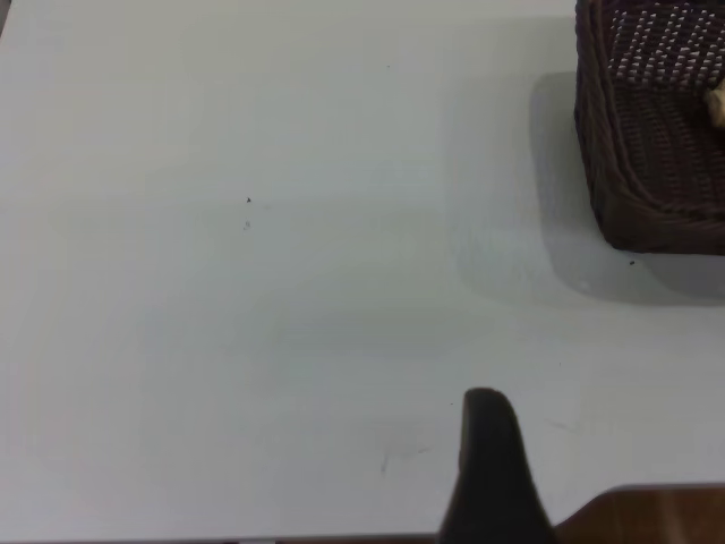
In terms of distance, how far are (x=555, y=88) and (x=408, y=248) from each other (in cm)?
19.3

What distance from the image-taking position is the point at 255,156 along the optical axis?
1.711 feet

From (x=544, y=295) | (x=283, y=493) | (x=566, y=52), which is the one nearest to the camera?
(x=283, y=493)

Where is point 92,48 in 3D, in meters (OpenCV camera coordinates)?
(-0.226, -0.189, 0.570)

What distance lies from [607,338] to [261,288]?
232 mm

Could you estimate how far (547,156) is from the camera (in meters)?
0.526

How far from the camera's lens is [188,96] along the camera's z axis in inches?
21.53

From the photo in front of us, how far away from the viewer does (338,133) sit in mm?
534

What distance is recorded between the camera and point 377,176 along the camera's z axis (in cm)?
51.6

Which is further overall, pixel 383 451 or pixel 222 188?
pixel 222 188

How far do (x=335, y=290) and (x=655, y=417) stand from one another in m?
0.217

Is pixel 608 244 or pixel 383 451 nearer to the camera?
pixel 383 451

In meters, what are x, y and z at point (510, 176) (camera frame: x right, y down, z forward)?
(0.104, -0.078, 0.517)

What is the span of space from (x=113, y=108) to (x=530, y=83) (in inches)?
12.94

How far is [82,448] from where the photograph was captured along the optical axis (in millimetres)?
420

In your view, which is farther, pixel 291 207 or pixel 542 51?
pixel 542 51

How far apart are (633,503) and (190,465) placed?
261 mm

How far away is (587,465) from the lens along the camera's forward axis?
1.372ft

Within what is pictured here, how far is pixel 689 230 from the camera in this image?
1.367 feet

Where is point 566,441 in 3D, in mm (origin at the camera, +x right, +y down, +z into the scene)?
(120, 98, 425)

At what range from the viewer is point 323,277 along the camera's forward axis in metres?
0.475

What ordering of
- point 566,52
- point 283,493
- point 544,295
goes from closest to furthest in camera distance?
point 283,493 < point 544,295 < point 566,52

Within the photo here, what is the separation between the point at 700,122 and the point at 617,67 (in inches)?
2.91
